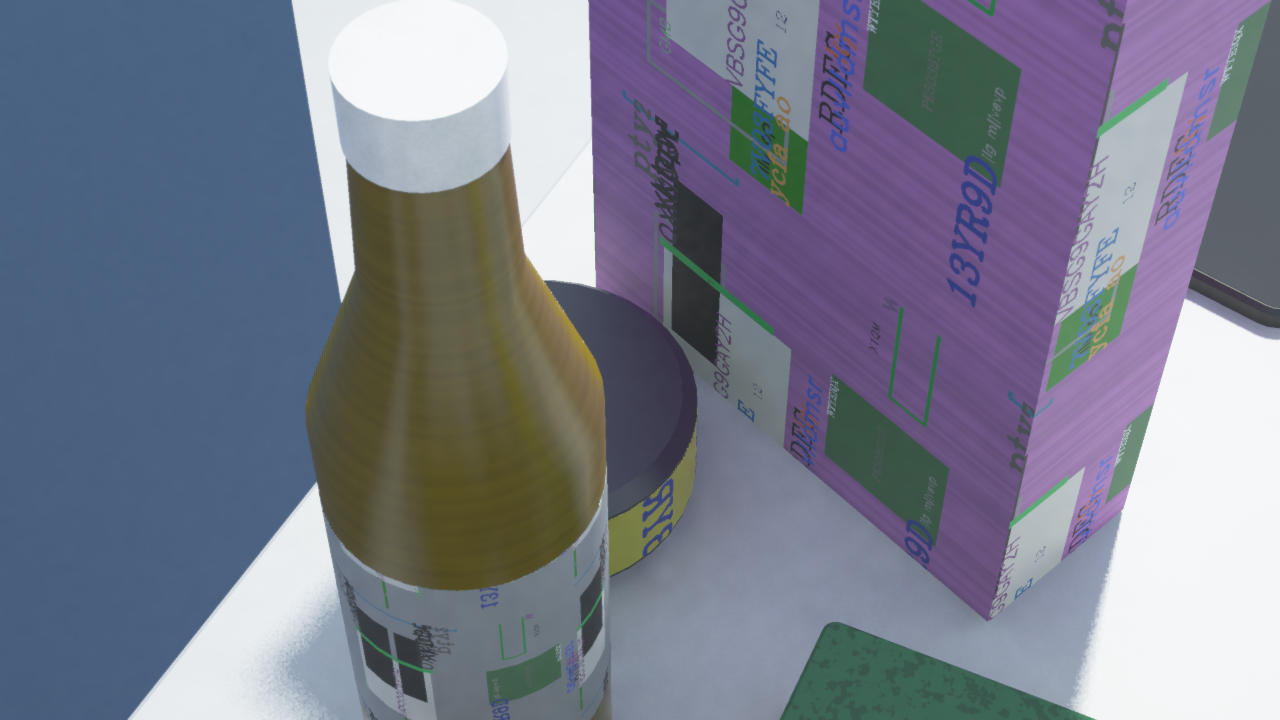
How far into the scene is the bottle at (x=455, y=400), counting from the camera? ~405 mm.
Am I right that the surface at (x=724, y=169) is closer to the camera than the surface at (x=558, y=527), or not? No.
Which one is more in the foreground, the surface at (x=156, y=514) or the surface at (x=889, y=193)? The surface at (x=889, y=193).
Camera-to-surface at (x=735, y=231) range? ~560 mm.
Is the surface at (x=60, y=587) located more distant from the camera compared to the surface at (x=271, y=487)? No.
